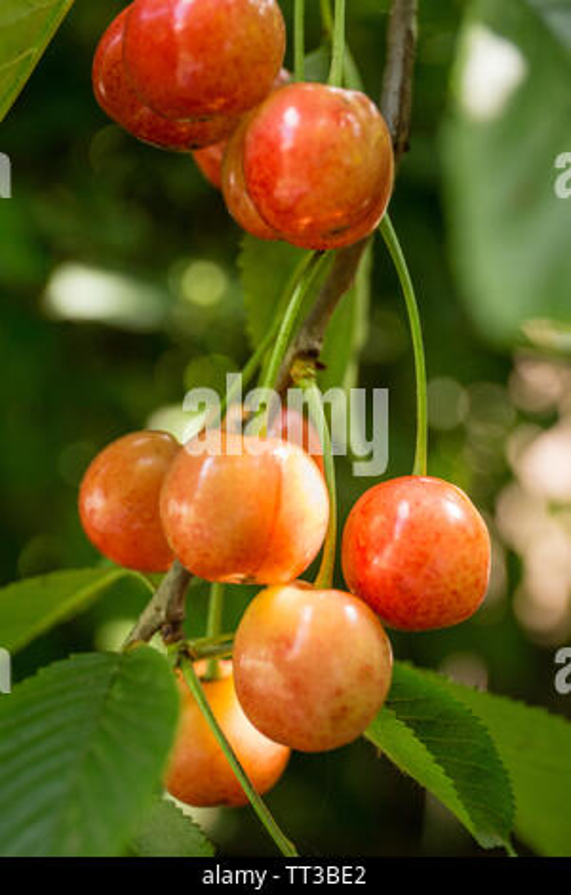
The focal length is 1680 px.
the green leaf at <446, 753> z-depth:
24.2cm
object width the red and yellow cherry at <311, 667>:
2.1cm
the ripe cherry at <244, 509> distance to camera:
21.4cm
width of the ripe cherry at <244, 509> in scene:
2.2cm
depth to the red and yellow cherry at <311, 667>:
20.9cm
